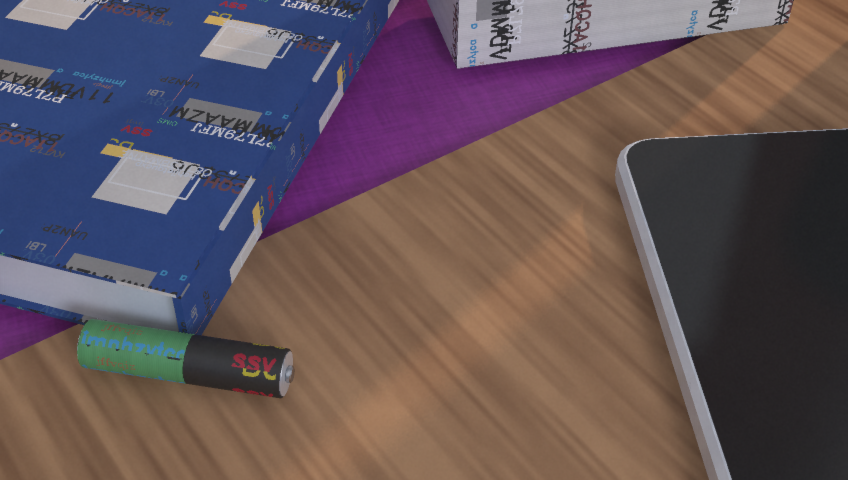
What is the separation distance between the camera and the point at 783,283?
0.259m

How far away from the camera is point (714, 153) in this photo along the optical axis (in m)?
0.291

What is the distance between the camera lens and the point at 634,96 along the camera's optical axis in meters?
0.321

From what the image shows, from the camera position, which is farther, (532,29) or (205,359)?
(532,29)

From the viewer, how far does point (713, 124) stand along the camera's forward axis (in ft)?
1.025

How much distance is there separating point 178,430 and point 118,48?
114 mm

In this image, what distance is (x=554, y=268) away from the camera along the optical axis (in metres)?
0.273

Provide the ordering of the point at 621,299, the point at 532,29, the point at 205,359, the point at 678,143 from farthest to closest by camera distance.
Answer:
1. the point at 532,29
2. the point at 678,143
3. the point at 621,299
4. the point at 205,359

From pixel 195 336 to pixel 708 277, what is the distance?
113 millimetres

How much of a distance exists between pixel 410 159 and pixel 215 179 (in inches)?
2.31

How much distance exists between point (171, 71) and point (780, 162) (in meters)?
0.155

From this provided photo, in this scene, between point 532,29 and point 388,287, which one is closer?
point 388,287

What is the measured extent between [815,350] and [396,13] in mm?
169

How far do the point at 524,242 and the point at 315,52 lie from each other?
76 mm

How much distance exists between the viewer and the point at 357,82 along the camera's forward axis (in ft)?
1.079

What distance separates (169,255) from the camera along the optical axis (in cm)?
25.0

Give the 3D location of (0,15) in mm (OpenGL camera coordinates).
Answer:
(-114, 60, -314)

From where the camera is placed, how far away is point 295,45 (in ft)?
1.002

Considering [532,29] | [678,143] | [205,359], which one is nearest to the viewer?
[205,359]

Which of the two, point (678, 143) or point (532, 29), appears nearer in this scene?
point (678, 143)

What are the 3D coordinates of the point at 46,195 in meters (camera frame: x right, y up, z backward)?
(-0.085, 0.010, -0.263)

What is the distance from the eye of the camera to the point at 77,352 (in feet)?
0.799

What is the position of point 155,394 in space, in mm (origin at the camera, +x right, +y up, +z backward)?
(-57, -33, -246)
